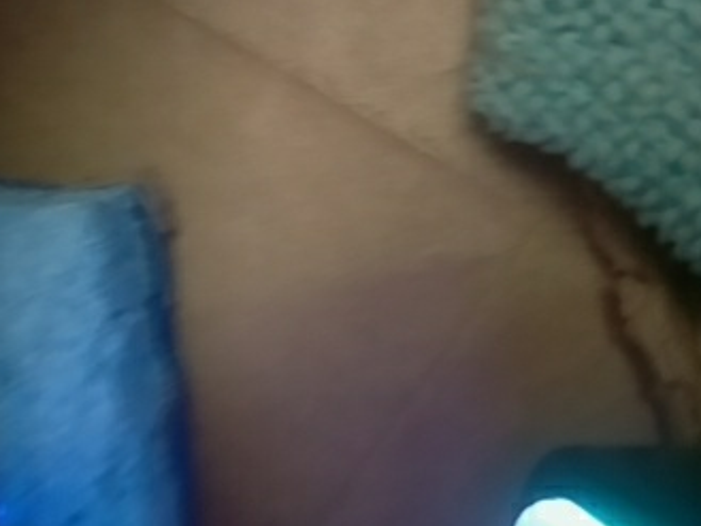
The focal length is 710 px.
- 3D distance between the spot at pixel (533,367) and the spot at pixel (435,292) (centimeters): 1.5
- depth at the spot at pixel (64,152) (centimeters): 8.9
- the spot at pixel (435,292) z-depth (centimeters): 9.3
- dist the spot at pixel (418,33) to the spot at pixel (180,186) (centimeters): 3.6
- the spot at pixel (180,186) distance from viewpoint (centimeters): 9.1
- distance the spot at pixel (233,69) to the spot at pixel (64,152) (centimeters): 2.5
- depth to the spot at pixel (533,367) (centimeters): 9.2
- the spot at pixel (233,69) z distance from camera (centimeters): 9.1
